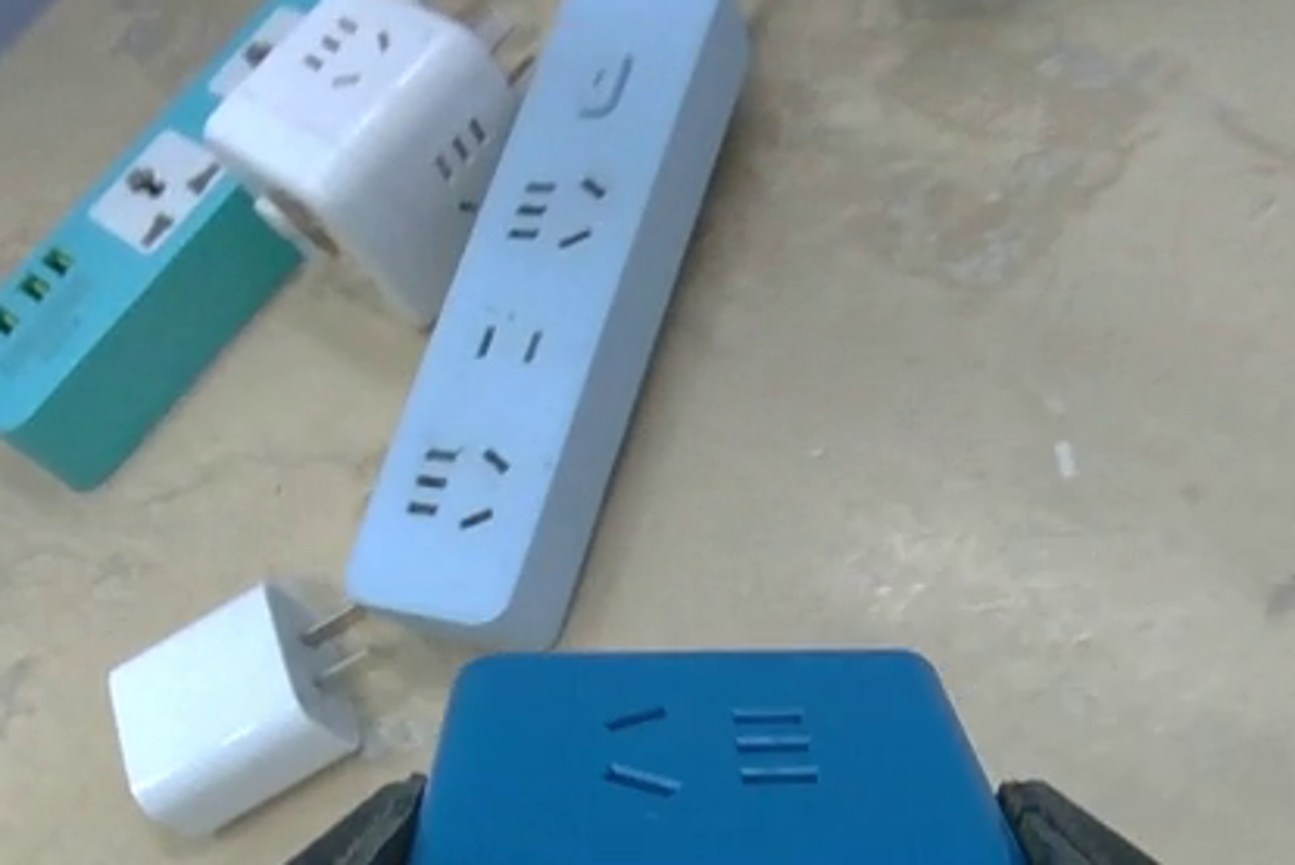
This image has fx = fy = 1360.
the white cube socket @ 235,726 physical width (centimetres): 5
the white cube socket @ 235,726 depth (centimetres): 29
